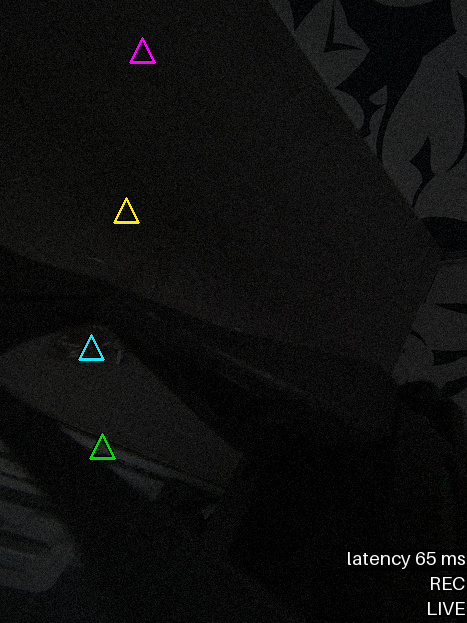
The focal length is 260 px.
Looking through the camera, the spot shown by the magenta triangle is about 34cm away.
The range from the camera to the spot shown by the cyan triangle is 30cm.
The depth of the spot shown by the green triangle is 34cm.
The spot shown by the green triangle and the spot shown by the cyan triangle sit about 14cm from each other.
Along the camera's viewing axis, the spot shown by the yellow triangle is 34cm out.
